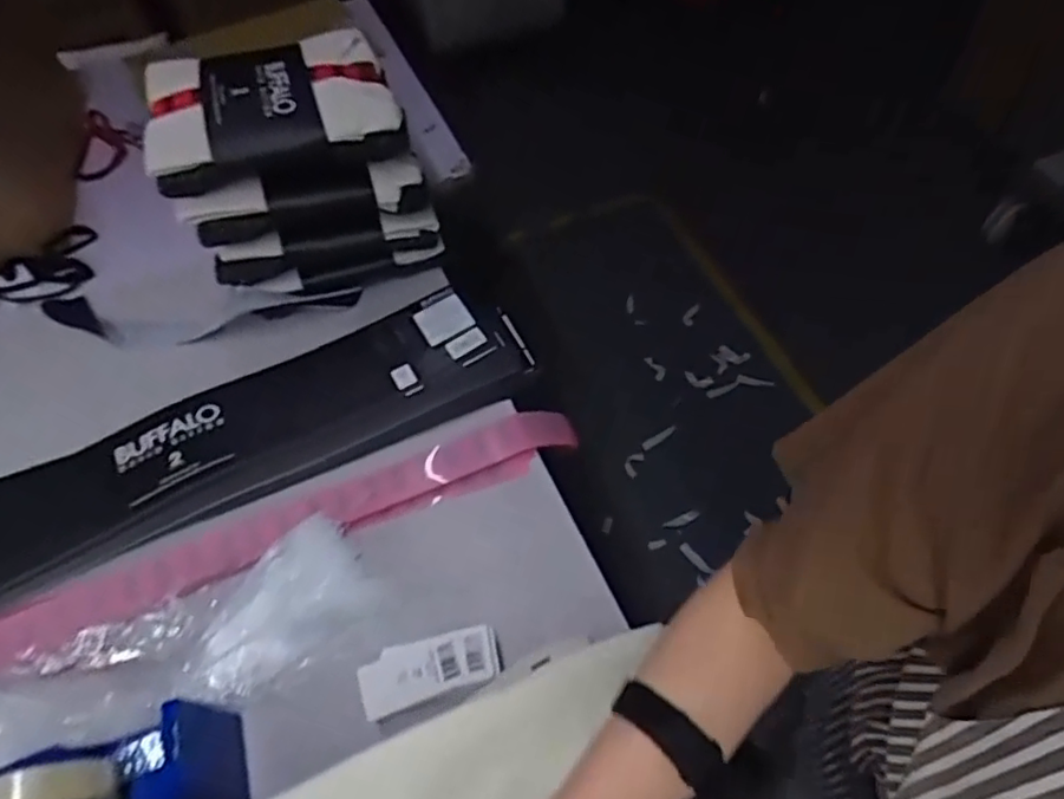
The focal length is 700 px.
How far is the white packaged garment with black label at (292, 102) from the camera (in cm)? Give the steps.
Edges: (143, 155), (402, 110)
True span ≈ 29.3 cm
Span in the image = √((402 − 143)² + (155 − 110)²) = 263 px
Distance from the camera = focal length × true span / span in the image = 700 × 29.3 / 263 = 78.0 cm
